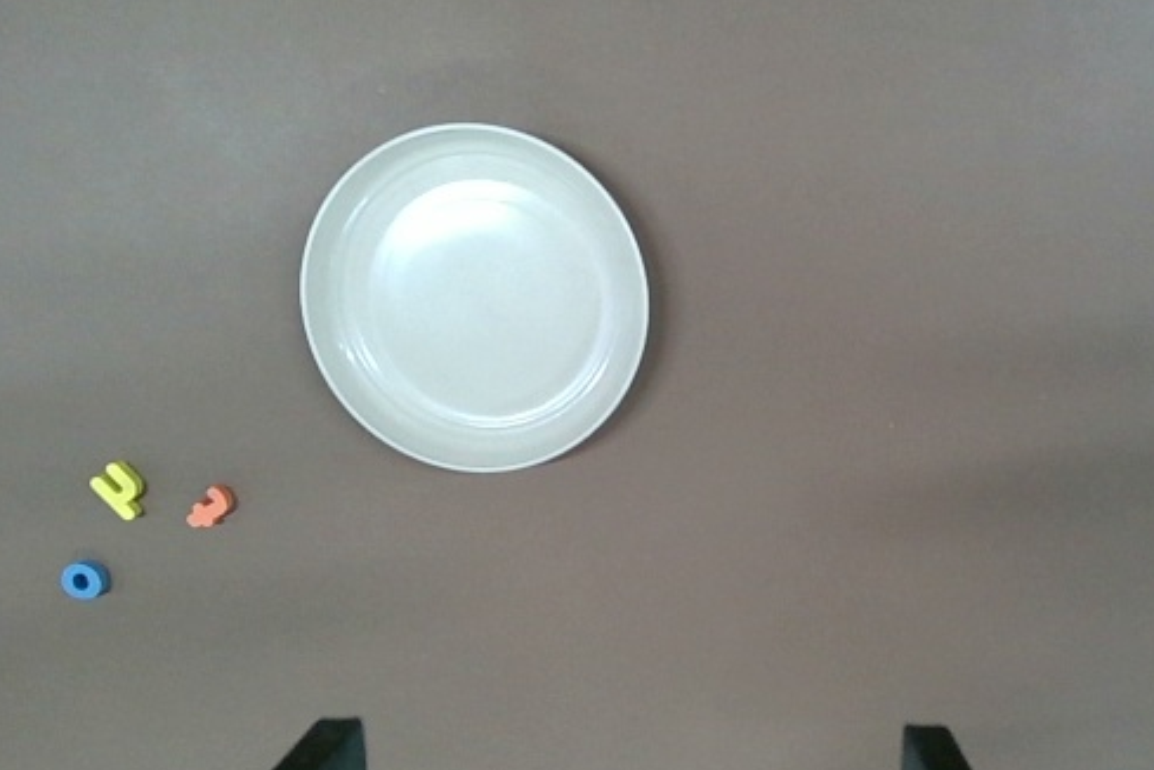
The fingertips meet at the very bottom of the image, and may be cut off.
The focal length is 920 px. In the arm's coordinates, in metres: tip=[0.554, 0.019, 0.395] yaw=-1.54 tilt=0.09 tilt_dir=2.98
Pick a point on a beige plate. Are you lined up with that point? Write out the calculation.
Beige plate: at (477, 298)
Spot straight below the gripper: (689, 374)
Error right in the image: about -0.124 m
Error up in the image: about 0.049 m
Image right, in the arm's axes = (cos(yaw), sin(yaw)) = (cos(-1.54), sin(-1.54)) = (0.031, -1.000)
Image up, in the arm's axes = (-sin(yaw), cos(yaw)) = (1.000, 0.031)
Move = error right * image right + error up * image up = -0.124 * (0.031, -1.000) + 0.049 * (1.000, 0.031) = (0.045, 0.126) m
New position = tip + move = (0.554, 0.019) + (0.045, 0.126) = (0.599, 0.145) m
Distance to move = sqrt(0.045^2 + 0.126^2) = 0.134 m
Lined up (within 0.02 m)? 0.134 >= 0.02, so no
